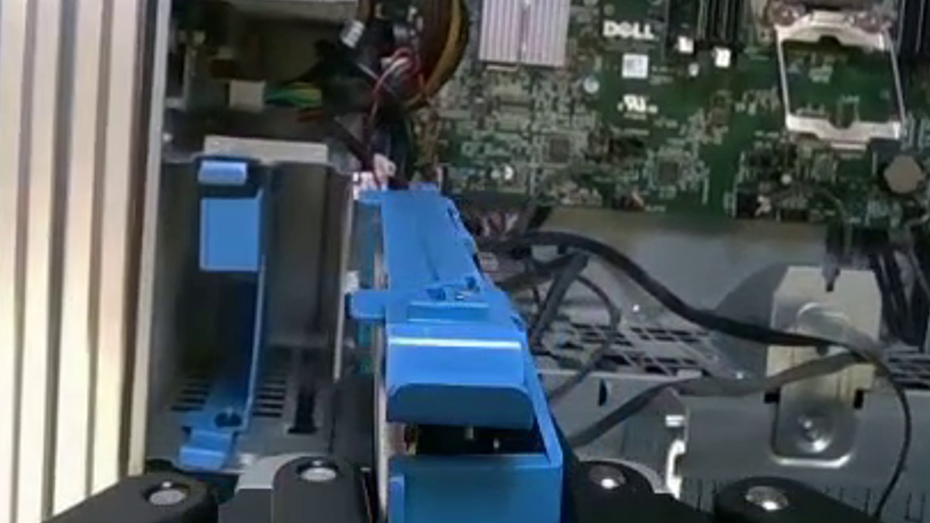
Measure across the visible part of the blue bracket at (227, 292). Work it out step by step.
Physical size ≈ 11.2 cm
Edges: (216, 468), (236, 161)
Size in the image = √((236 - 216)² + (468 - 161)²) = 308 px
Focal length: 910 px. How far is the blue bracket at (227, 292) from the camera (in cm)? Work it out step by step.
Depth = focal length · physical size / size in the image = 910 · 11.2 / 308 = 33.1 cm
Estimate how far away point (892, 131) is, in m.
0.459
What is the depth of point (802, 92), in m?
0.478
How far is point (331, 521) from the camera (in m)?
0.101
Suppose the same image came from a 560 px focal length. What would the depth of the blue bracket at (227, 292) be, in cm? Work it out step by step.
Depth = focal length · physical size / size in the image = 560 · 11.2 / 308 = 20.4 cm
